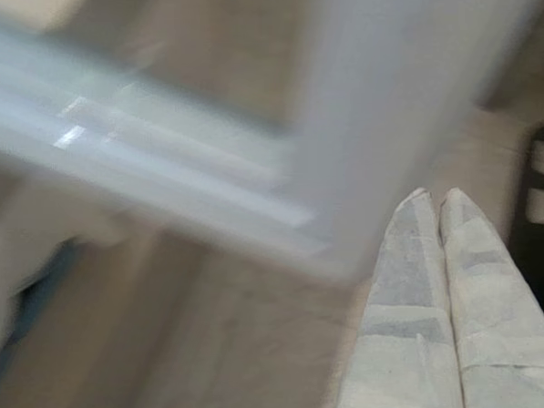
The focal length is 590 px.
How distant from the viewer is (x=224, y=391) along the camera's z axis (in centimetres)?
123.9

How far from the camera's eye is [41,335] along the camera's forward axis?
0.825 m

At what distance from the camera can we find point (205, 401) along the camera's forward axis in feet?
4.003

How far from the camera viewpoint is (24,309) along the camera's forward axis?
2.554 ft

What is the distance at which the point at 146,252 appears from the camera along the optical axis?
911 mm

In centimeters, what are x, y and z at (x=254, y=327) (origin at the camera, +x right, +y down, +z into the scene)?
(-3.6, 27.2, 131.5)

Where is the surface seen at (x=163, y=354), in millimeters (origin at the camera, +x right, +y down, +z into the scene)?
(-214, 305, 1236)

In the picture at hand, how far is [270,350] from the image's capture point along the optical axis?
1301 mm

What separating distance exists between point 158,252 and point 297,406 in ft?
1.731

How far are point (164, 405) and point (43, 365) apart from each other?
44.2 centimetres

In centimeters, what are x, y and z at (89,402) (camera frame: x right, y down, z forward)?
(-24.8, 27.6, 86.2)

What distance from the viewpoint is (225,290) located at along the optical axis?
1333 mm

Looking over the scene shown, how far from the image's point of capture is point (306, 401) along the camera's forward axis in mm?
1273

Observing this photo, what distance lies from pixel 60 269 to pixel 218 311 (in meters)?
0.519

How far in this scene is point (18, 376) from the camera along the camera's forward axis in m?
0.794
